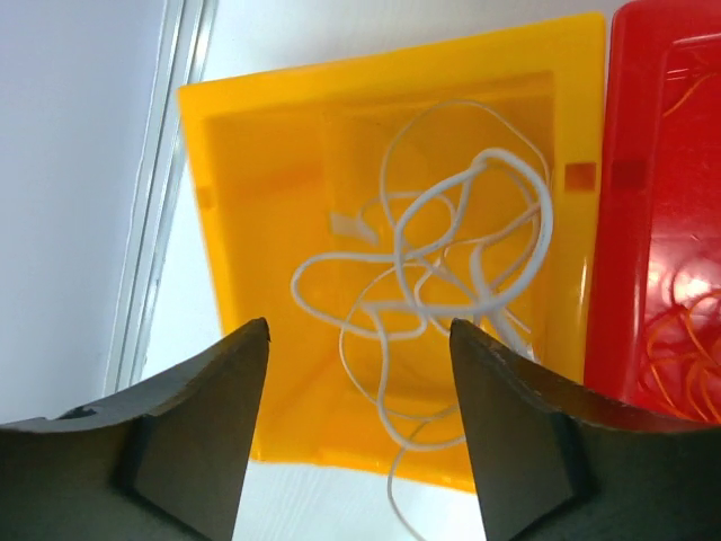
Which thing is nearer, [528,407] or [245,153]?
[528,407]

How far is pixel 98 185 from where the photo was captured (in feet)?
0.946

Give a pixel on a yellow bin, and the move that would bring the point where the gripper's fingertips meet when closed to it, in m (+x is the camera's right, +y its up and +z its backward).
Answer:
[254,224], offset (-0.042, 0.038, -0.027)

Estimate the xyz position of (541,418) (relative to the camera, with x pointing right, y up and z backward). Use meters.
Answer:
(0.030, -0.024, -0.075)

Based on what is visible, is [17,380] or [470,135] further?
[17,380]

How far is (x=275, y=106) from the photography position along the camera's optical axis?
0.135 metres

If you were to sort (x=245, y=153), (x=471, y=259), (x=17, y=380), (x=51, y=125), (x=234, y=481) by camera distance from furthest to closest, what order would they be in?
(x=17, y=380) → (x=51, y=125) → (x=471, y=259) → (x=245, y=153) → (x=234, y=481)

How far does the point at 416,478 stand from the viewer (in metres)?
0.191

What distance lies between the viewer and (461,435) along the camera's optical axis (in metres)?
0.200

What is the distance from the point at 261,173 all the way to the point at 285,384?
9.6cm

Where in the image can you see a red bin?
[631,224]

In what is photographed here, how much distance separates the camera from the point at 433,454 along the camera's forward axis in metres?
0.192

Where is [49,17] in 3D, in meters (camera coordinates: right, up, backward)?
(-0.155, 0.128, -0.215)

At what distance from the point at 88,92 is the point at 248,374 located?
22.3cm

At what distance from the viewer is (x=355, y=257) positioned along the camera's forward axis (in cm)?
21.3

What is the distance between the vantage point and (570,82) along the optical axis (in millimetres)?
102

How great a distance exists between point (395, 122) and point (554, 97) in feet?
0.305

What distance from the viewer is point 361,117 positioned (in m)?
0.193

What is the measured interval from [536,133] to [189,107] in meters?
0.126
